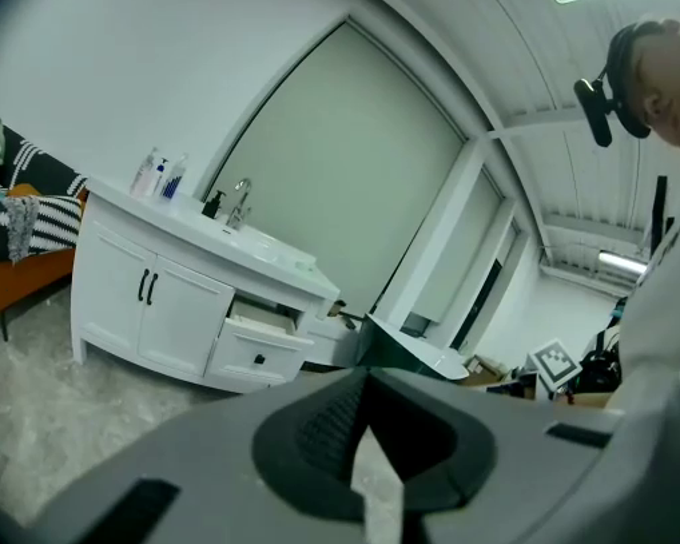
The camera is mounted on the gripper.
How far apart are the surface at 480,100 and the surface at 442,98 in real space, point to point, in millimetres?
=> 332 mm
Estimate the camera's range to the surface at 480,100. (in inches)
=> 45.5 in
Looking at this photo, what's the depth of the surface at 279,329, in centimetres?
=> 82.5 cm
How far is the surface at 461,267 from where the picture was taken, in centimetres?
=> 201.8 cm
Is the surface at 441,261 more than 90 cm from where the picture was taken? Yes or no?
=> yes
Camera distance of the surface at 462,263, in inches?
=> 79.1 in
